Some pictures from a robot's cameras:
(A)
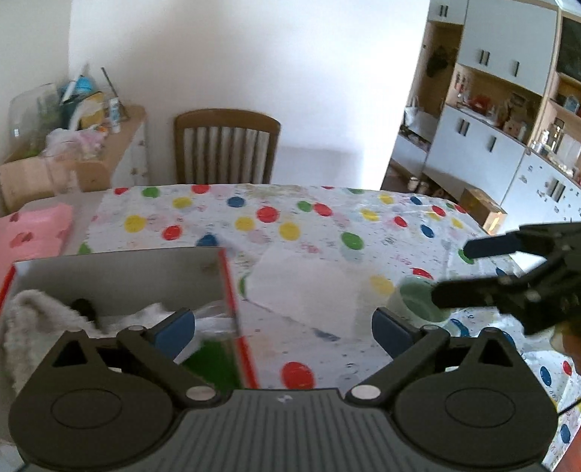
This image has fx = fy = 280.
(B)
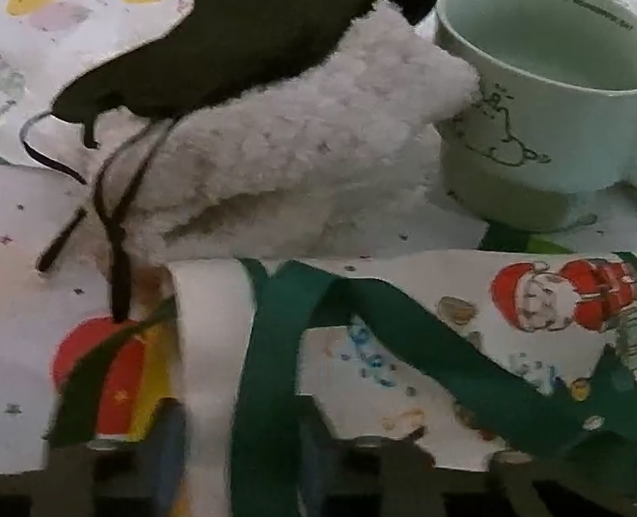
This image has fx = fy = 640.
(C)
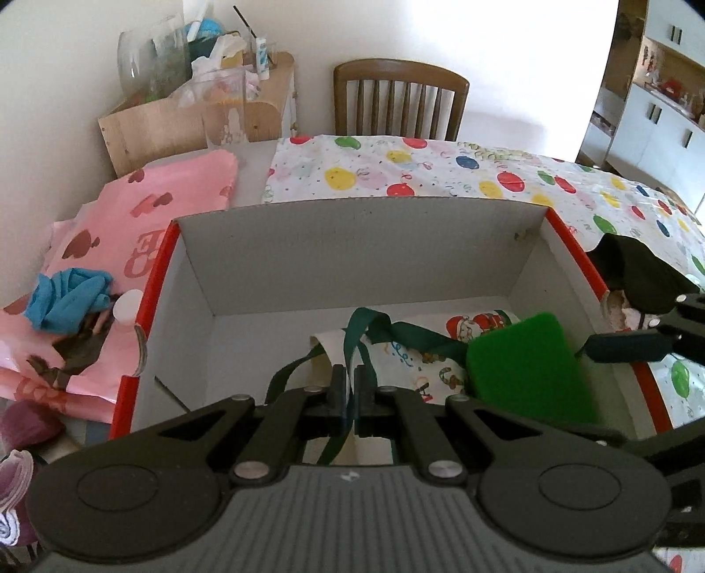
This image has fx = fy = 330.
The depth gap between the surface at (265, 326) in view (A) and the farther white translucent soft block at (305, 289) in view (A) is 2.4 inches.
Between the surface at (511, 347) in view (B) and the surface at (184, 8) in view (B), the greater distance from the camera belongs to the surface at (184, 8) in view (B).
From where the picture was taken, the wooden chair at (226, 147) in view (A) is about 46.2 inches away.
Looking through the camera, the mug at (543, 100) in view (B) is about 7.3 inches away.
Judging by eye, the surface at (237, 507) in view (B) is 5.3 inches from the camera.
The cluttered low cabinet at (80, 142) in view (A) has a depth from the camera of 20.7 inches.
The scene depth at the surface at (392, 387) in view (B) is 6.5 inches.
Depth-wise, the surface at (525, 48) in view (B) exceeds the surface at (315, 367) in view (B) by 3.4 inches.
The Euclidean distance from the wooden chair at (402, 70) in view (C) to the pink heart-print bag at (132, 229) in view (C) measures 38.0 inches.
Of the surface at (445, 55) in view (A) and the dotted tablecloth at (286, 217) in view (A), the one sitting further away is the surface at (445, 55) in view (A).
